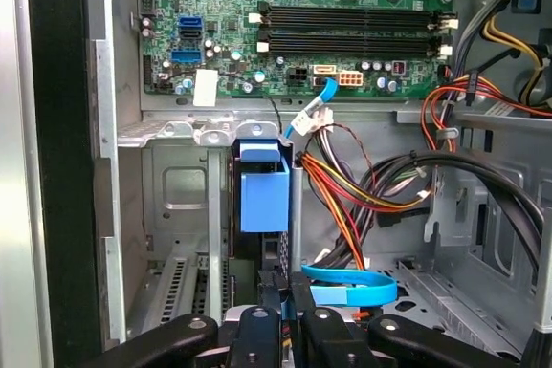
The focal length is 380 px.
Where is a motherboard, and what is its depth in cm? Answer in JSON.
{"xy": [334, 15], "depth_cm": 28.9}
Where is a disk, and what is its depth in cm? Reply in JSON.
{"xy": [266, 197], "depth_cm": 16.2}
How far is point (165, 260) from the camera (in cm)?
31.7
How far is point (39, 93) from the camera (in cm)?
13.4
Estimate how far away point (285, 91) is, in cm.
29.8
